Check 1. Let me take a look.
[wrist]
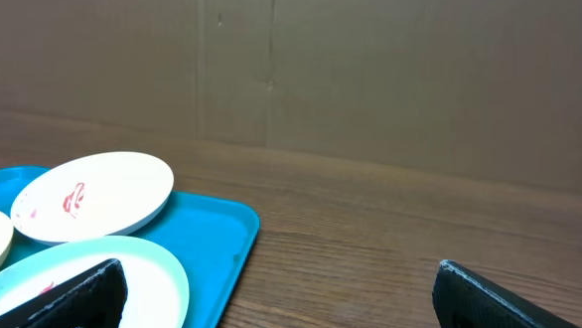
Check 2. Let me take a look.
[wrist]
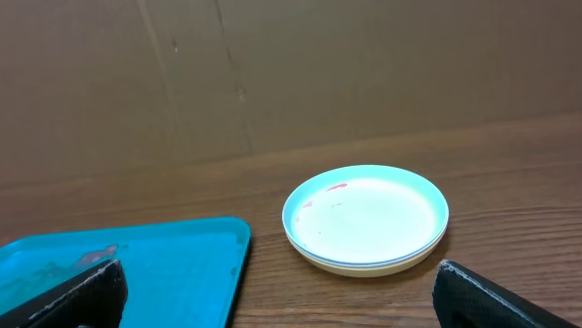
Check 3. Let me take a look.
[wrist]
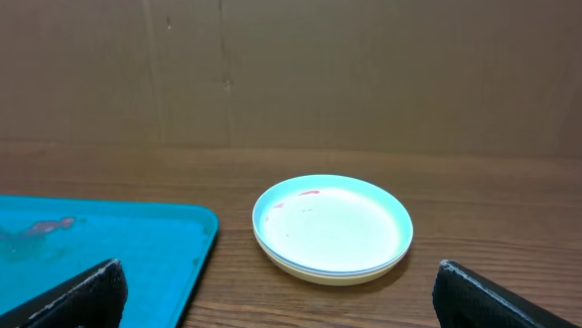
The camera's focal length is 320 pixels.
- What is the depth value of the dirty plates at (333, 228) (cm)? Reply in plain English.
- I'd estimate 39.8 centimetres.
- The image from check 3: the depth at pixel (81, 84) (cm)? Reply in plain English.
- Pixel (81, 84) sits about 61.7 centimetres away.
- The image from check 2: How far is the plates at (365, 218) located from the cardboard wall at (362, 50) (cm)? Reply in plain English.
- My estimate is 30.0 centimetres.
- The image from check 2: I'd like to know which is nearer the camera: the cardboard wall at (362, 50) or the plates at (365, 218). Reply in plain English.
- Closer: the plates
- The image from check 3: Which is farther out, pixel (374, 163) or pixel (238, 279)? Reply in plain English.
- pixel (374, 163)
